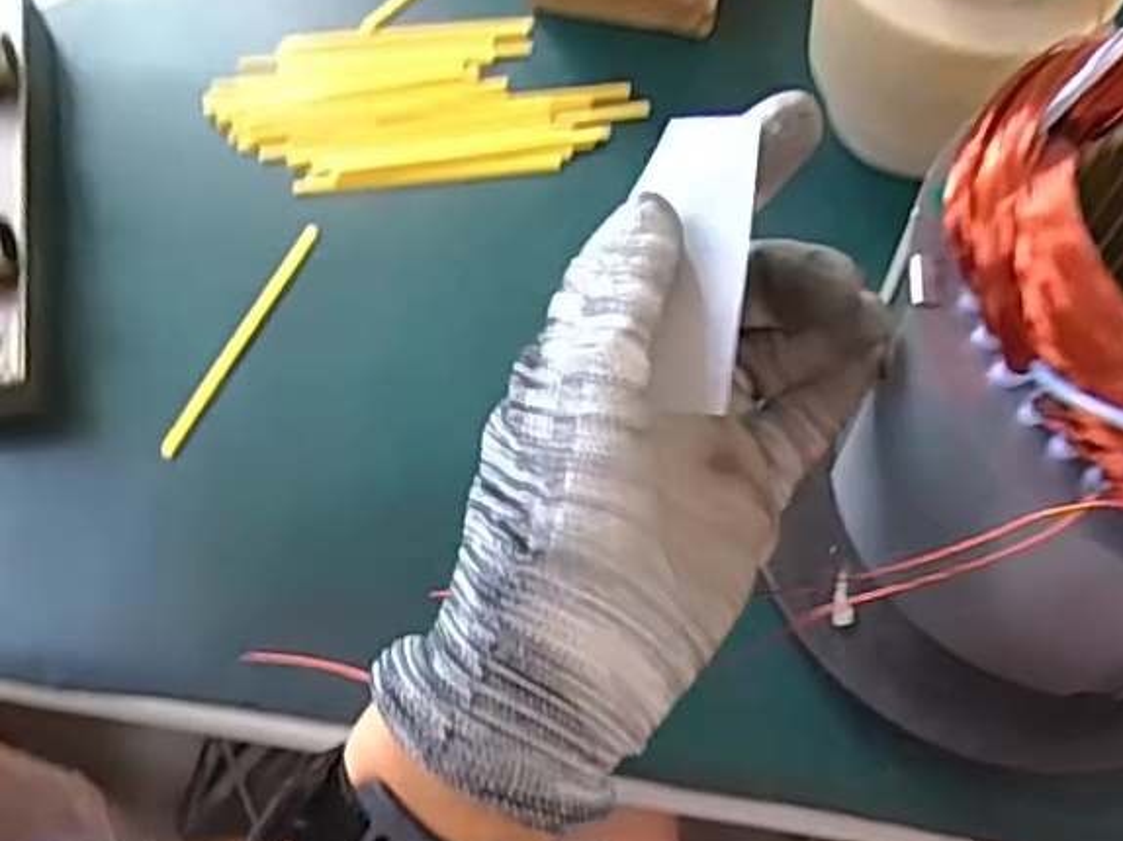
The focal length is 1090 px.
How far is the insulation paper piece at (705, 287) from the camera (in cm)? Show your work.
Endpoints: (701, 118), (678, 413)
Actual span ≈ 6.9 cm
Span in pixels = √((701 − 678)² + (413 − 118)²) = 296 px
Distance from the camera = focal length × actual span / span in pixels = 1090 × 6.9 / 296 = 25.4 cm
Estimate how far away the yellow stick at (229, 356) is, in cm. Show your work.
Endpoints: (316, 225), (162, 460)
Actual span ≈ 10.9 cm
Span in pixels = √((316 − 162)² + (460 − 225)²) = 281 px
Distance from the camera = focal length × actual span / span in pixels = 1090 × 10.9 / 281 = 42.3 cm
